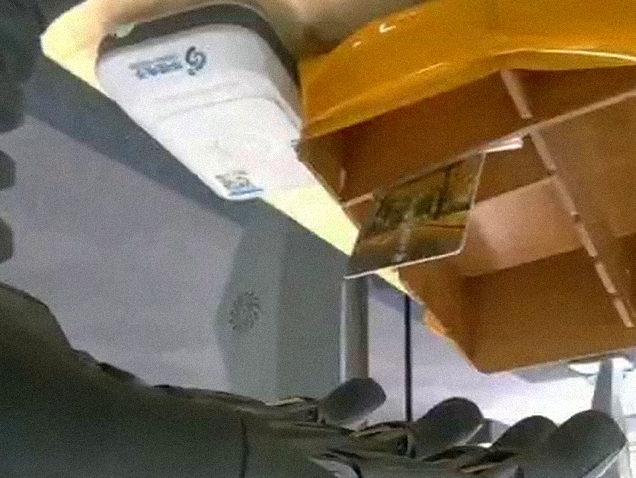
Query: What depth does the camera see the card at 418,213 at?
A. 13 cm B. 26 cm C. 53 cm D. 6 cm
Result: B
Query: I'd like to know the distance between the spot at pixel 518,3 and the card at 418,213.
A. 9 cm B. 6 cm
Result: A
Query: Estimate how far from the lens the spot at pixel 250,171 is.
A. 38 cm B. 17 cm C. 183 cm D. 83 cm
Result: A
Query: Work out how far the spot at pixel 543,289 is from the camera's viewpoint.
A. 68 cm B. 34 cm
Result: B
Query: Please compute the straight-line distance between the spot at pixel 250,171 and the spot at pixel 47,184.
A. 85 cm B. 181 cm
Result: B
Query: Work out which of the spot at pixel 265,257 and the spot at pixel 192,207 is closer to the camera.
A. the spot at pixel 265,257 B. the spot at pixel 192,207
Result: A
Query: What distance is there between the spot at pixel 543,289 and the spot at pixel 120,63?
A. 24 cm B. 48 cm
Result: A
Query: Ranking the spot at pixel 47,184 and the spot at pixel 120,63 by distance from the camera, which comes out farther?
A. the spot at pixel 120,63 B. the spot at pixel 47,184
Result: B
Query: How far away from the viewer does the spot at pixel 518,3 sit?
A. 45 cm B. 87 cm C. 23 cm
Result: C
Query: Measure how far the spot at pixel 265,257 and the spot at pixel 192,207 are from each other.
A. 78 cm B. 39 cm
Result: A
